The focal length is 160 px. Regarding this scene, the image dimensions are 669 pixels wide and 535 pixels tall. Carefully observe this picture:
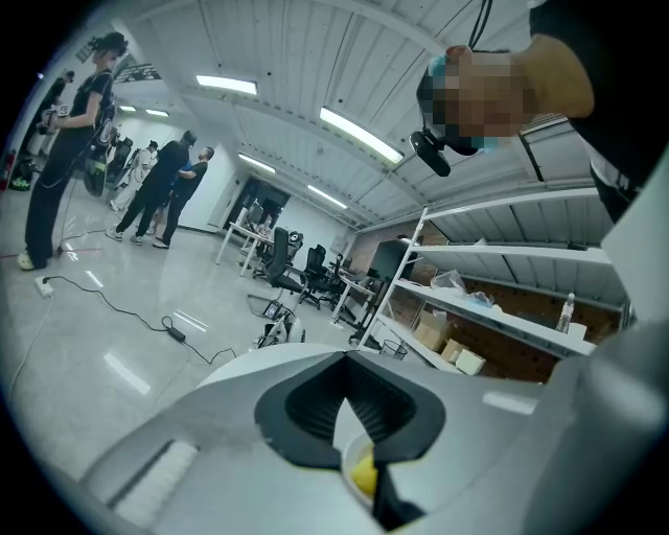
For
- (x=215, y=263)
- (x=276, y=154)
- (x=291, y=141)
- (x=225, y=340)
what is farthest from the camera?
(x=276, y=154)

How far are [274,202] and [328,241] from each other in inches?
83.56

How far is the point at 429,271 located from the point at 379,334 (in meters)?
1.230

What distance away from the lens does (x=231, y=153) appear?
3204mm

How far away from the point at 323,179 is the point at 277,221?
73.10 inches

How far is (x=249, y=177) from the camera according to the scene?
430.8 cm

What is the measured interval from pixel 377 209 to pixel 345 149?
2.142 meters

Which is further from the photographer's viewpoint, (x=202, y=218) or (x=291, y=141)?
(x=202, y=218)

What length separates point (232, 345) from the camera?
0.932 m

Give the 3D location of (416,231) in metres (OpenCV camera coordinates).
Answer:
(0.886, -0.470, 1.667)

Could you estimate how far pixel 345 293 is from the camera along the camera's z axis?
2690mm

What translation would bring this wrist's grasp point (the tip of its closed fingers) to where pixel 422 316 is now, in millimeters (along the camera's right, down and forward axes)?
(663, 294, 1046)

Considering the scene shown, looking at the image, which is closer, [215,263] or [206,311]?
[206,311]

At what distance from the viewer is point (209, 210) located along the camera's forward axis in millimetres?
3662

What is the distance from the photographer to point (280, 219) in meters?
4.514

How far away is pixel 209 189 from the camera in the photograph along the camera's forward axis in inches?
126.79

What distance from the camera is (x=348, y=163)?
2.760 metres

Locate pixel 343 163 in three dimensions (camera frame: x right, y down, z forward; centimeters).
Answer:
(9.6, -220.7, 282.6)

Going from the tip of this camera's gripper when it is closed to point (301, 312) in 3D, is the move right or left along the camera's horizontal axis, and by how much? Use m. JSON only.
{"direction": "left", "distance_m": 0.543}

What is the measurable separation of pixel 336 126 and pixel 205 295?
2858 mm

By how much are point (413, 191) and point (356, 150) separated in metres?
1.202

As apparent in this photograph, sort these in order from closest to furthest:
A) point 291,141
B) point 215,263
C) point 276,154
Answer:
point 215,263
point 291,141
point 276,154

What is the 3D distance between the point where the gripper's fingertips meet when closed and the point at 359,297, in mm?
3404

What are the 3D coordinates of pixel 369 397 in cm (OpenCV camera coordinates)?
(1.7, 6.9, 7.4)

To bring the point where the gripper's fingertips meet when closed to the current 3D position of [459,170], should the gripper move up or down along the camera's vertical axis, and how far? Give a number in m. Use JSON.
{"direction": "up", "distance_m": 1.487}

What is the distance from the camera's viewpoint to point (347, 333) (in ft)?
7.418

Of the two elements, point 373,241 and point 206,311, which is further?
point 373,241
